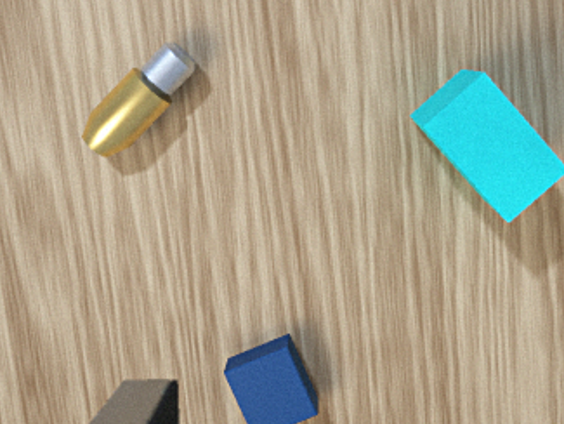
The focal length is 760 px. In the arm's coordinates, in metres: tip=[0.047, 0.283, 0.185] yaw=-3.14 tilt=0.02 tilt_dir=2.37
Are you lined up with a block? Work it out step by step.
Block: pixel (271, 386)
Spot straight below the gripper: (355, 256)
Gap right in the picture ≈ -0.027 m
Gap up in the picture ≈ -0.038 m
Picture right, in the arm's axes = (cos(yaw), sin(yaw)) = (cos(-3.14), sin(-3.14)) = (-1.000, -0.002)
Picture up, in the arm's axes = (-sin(yaw), cos(yaw)) = (0.002, -1.000)
Move = gap right · picture right + gap up · picture up = -0.027 · (-1.000, -0.002) + (-0.038) · (0.002, -1.000) = (0.027, 0.038) m
New position = tip + move = (0.047, 0.283) + (0.027, 0.038) = (0.074, 0.321) m
Distance to move = √(0.027² + 0.038²) = 0.047 m
Lined up (within 0.02 m)? 0.047 ≥ 0.02, so no
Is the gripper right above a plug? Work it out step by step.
Plug: pixel (137, 101)
Spot straight below the gripper: (355, 256)
Gap right in the picture ≈ -0.064 m
Gap up in the picture ≈ 0.052 m
Picture right, in the arm's axes = (cos(yaw), sin(yaw)) = (cos(-3.14), sin(-3.14)) = (-1.000, -0.002)
Picture up, in the arm's axes = (-sin(yaw), cos(yaw)) = (0.002, -1.000)
Move = gap right · picture right + gap up · picture up = -0.064 · (-1.000, -0.002) + 0.052 · (0.002, -1.000) = (0.064, -0.052) m
New position = tip + move = (0.047, 0.283) + (0.064, -0.052) = (0.111, 0.231) m
Distance to move = √(0.064² + (-0.052)²) = 0.082 m
Lined up (within 0.02 m)? 0.082 ≥ 0.02, so no
